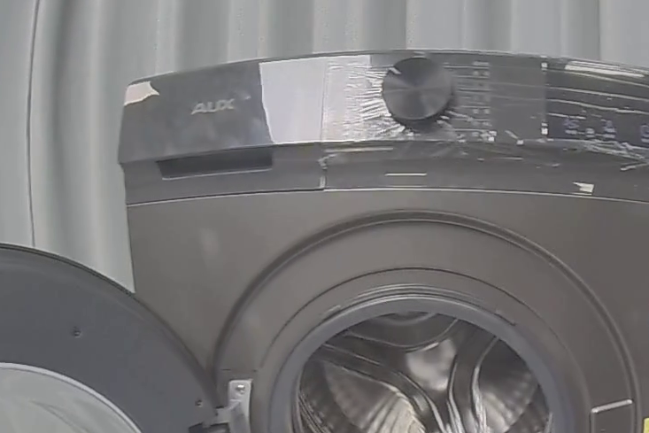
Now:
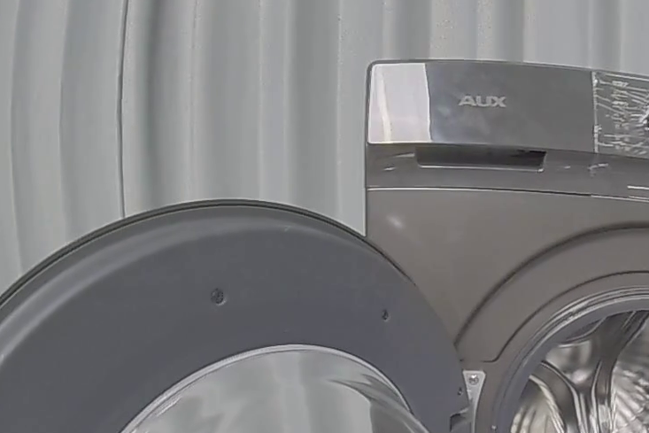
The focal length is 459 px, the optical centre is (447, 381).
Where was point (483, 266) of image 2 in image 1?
[231, 274]
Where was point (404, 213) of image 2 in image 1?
[154, 227]
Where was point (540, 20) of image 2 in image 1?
[422, 12]
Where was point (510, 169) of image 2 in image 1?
[247, 171]
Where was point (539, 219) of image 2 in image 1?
[278, 220]
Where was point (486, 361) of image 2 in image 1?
[251, 371]
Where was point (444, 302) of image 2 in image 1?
[201, 312]
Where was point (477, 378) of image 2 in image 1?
[244, 388]
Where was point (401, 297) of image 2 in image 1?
[95, 313]
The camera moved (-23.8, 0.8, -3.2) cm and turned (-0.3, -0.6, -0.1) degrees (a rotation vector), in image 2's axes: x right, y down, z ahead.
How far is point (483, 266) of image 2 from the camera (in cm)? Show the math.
In image 1: (231, 274)
Lens distortion: too large to triangulate
Depth: about 44.2 cm
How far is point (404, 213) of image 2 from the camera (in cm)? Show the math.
In image 1: (154, 227)
Lens distortion: too large to triangulate
Depth: about 42.4 cm
